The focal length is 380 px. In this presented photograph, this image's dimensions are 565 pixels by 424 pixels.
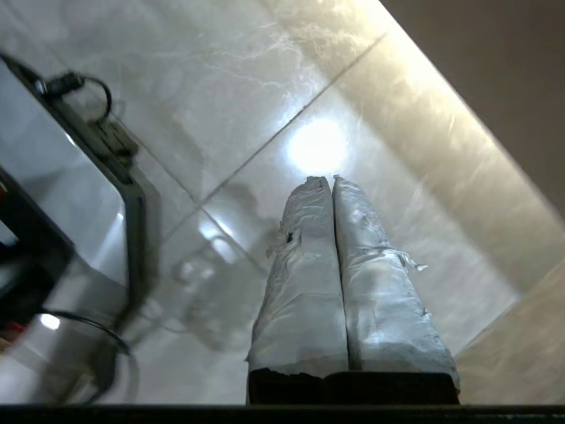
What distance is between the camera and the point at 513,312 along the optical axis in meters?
0.734

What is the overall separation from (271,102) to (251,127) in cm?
5.7

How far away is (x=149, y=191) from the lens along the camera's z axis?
2.372 feet

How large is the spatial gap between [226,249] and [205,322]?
0.507 ft

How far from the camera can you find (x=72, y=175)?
1.550ft

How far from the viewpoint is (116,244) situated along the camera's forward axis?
19.67 inches

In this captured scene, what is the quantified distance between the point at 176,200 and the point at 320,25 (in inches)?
16.17

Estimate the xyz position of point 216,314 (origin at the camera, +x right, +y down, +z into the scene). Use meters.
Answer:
(-0.130, 0.203, 0.753)

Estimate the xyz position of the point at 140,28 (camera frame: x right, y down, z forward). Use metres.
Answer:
(-0.245, -0.316, 0.658)

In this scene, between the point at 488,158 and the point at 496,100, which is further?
the point at 488,158

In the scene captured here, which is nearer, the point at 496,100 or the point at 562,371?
the point at 496,100

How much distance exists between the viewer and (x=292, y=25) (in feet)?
2.175

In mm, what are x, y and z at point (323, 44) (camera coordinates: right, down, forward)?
(73, -298, 669)

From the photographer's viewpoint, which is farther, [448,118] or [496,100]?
[448,118]

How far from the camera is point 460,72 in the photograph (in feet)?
1.429

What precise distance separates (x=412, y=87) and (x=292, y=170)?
0.877ft

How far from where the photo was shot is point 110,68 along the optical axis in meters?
0.665

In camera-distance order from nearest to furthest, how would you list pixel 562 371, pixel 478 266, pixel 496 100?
1. pixel 496 100
2. pixel 562 371
3. pixel 478 266

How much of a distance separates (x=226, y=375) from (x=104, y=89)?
1.925ft

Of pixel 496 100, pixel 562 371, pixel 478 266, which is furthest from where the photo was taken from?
pixel 478 266

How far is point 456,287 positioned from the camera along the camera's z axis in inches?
29.31

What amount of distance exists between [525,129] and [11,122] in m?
0.596

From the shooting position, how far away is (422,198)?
719mm
